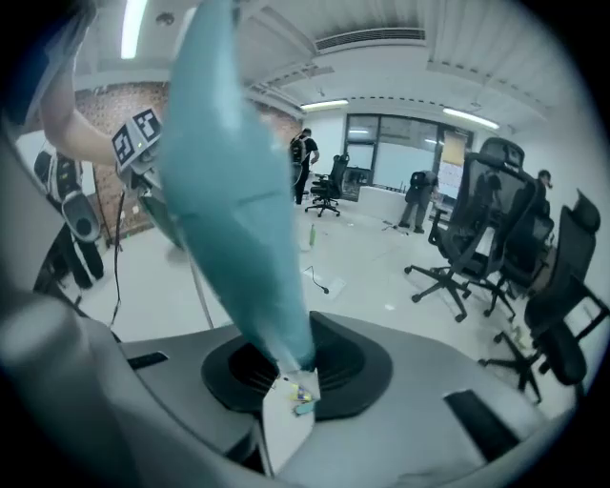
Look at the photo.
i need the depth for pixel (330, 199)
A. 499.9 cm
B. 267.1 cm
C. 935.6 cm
B. 267.1 cm
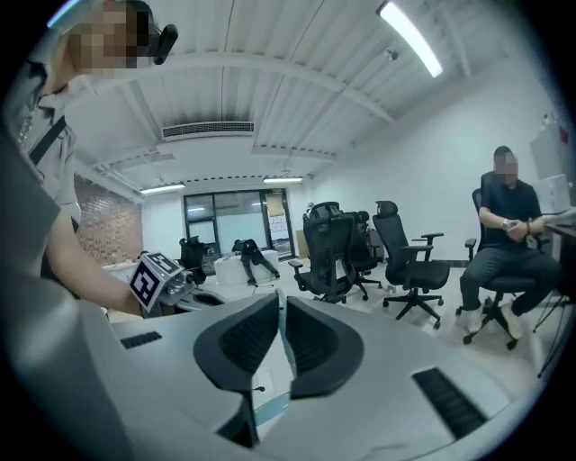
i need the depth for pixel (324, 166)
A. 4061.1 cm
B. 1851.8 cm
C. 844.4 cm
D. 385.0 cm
D. 385.0 cm
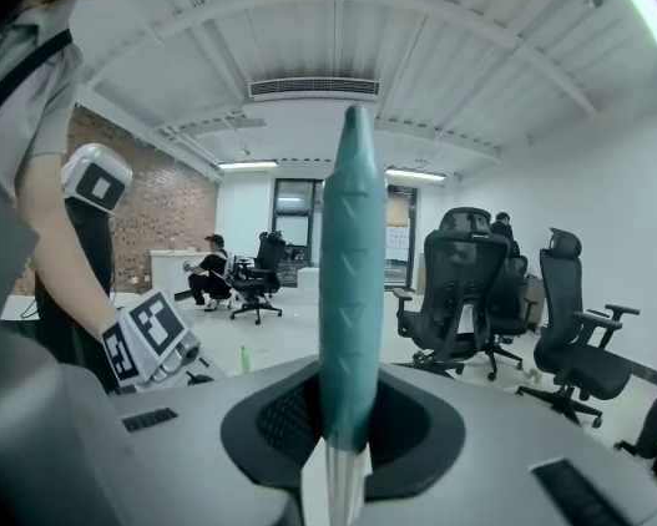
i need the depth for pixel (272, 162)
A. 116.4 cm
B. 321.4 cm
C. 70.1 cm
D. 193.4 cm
B. 321.4 cm
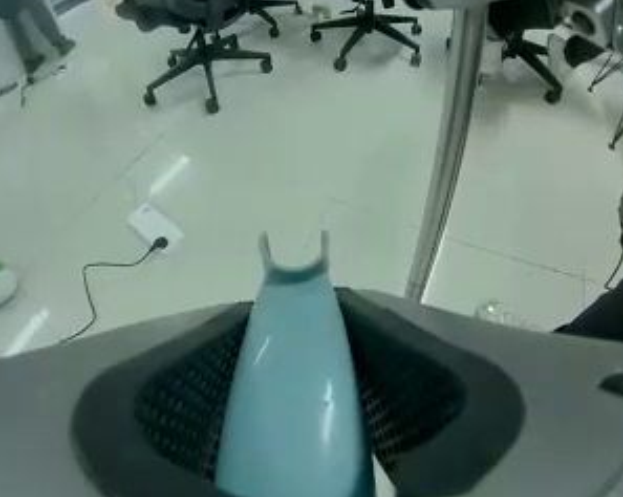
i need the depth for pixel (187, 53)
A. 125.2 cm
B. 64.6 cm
A. 125.2 cm
